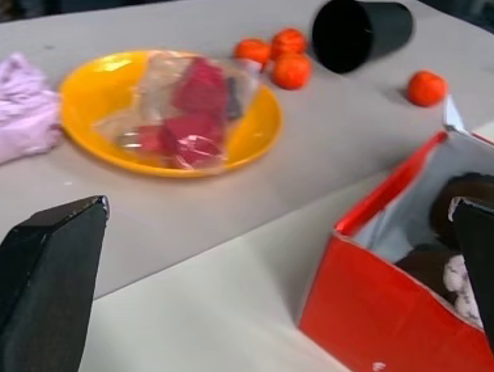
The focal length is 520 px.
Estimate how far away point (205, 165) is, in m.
0.387
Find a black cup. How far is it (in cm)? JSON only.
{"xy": [353, 32], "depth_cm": 59.2}
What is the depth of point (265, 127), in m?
0.451
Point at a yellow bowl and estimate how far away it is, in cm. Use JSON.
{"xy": [101, 87], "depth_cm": 46.5}
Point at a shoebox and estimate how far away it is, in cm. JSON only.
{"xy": [409, 338], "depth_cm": 24.1}
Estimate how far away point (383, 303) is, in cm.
24.1
